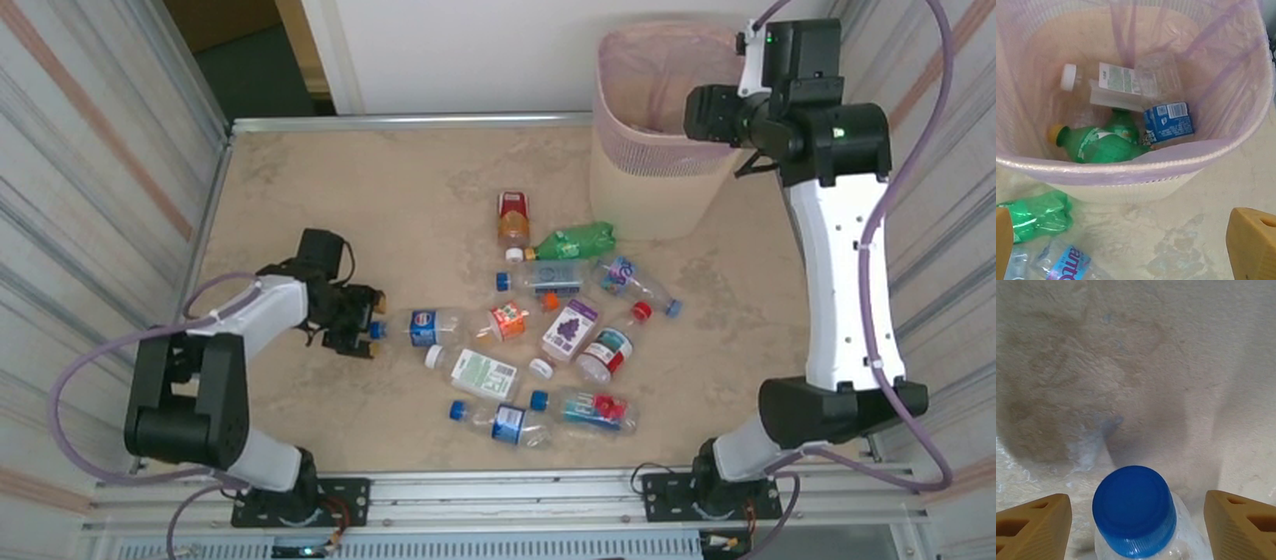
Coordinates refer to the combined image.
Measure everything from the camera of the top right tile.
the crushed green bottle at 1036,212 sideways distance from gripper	11.8 centimeters to the left.
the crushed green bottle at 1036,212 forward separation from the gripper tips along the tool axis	24.5 centimeters.
